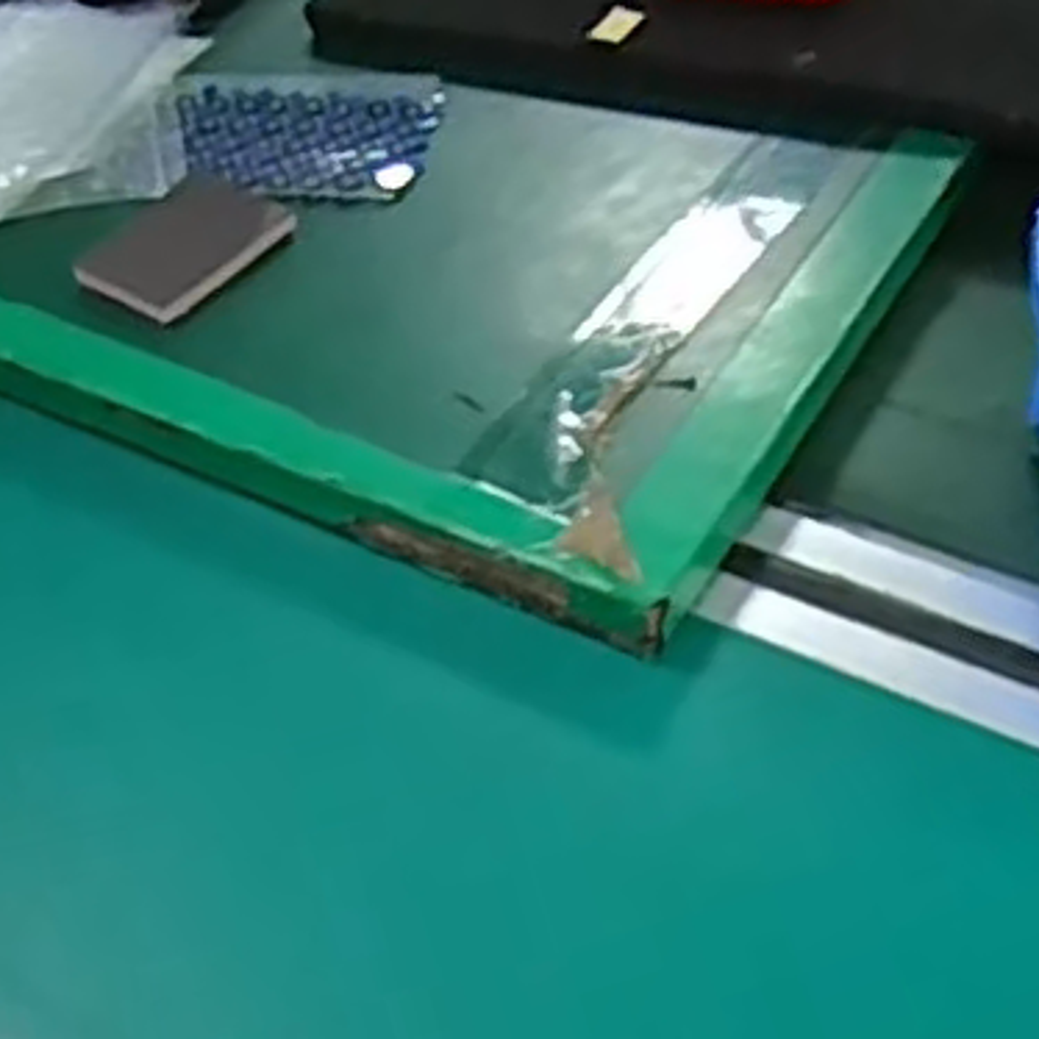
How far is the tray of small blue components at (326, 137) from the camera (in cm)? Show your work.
Endpoints: (176, 116), (443, 116)
Actual size ≈ 7.8 cm
Size in the image = 443 − 176 = 267 px
Focal length ≈ 1640 px
Distance = focal length × actual size ÷ size in the image = 1640 × 7.8 ÷ 267 = 47.9 cm
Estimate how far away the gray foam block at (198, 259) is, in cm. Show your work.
Endpoints: (74, 274), (296, 217)
Actual size ≈ 6.1 cm
Size in the image = √((296 − 74)² + (274 − 217)²) = 229 px
Distance = focal length × actual size ÷ size in the image = 1640 × 6.1 ÷ 229 = 43.7 cm
